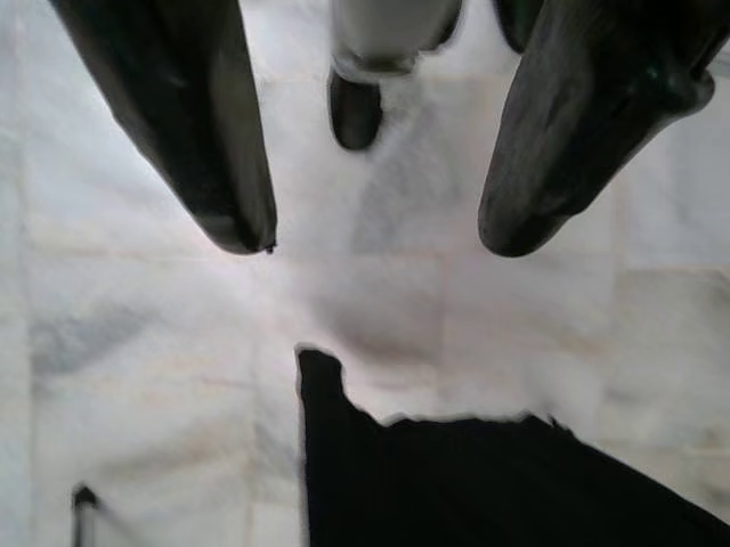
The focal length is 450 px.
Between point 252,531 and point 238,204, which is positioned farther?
point 252,531

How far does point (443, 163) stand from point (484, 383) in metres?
0.323

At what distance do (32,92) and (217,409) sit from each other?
479 millimetres

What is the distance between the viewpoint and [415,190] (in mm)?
625

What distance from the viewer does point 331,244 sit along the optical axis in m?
0.629

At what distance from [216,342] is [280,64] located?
38.3cm

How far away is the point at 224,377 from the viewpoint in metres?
0.647

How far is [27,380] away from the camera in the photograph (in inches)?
24.78

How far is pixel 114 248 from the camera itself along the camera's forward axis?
2.011ft

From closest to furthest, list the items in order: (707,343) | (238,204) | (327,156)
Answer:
(238,204), (327,156), (707,343)

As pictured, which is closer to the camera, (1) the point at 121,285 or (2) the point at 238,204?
(2) the point at 238,204

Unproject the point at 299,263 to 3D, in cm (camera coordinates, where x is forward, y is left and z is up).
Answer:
(63.1, 9.3, 2.0)

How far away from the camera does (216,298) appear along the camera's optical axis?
63.1 centimetres

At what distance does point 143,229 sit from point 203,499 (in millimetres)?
401

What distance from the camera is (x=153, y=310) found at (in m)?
0.628

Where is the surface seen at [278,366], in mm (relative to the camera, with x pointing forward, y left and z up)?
(649, 125, -126)

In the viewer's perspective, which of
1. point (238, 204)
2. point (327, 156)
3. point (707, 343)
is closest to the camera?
point (238, 204)

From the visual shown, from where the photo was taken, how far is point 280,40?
58.1 centimetres

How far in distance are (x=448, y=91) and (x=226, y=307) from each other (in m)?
0.420

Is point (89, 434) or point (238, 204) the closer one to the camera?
point (238, 204)

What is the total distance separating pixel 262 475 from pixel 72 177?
0.489 meters

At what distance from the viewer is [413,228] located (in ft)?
2.075

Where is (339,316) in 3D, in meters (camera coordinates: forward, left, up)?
(0.644, 0.039, -0.054)
